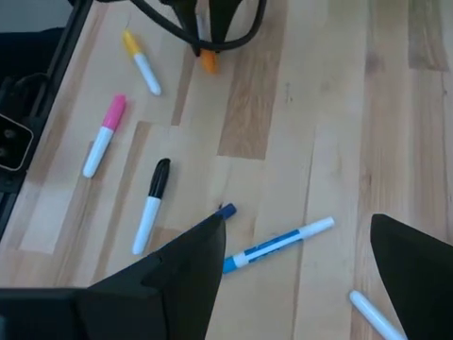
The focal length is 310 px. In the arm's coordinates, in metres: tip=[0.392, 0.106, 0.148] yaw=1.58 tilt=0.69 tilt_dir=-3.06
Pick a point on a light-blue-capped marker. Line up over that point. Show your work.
Light-blue-capped marker: pixel (240, 260)
Spot straight below the gripper: (291, 253)
Offset right in the picture ≈ -0.042 m
Offset up in the picture ≈ -0.007 m
Picture right, in the arm's axes = (cos(yaw), sin(yaw)) = (cos(1.58), sin(1.58)) = (-0.009, 1.000)
Picture up, in the arm's axes = (-sin(yaw), cos(yaw)) = (-1.000, -0.009)
Move = offset right * picture right + offset up * picture up = -0.042 * (-0.009, 1.000) + (-0.007) * (-1.000, -0.009) = (0.007, -0.042) m
New position = tip + move = (0.392, 0.106) + (0.007, -0.042) = (0.399, 0.064) m
Length of the move = sqrt(0.007^2 + (-0.042)^2) = 0.043 m
Lined up already (within 0.02 m)? 0.043 >= 0.02, so no
